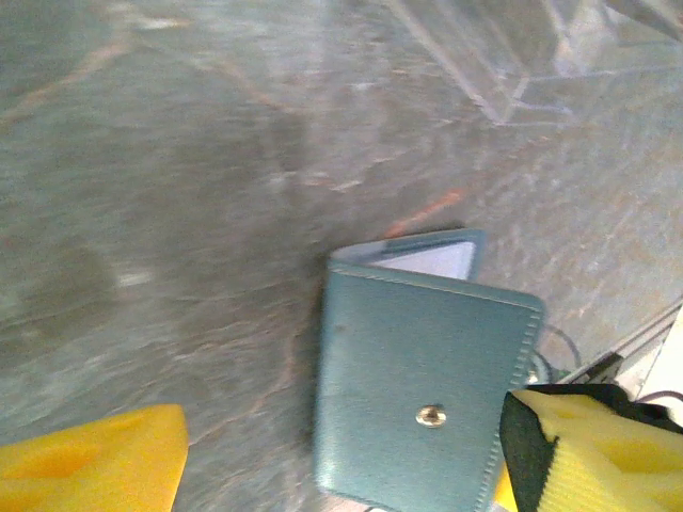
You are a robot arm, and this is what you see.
Q1. Which one is more distant from the lens: the spot at pixel 504,20 or the spot at pixel 269,232?
A1. the spot at pixel 504,20

Q2. camera to the spot at pixel 453,337 distance pls
A2. 13.5 cm

Q3. Compare the depth of the spot at pixel 592,159 and the spot at pixel 407,382. Which is farther?
A3. the spot at pixel 592,159

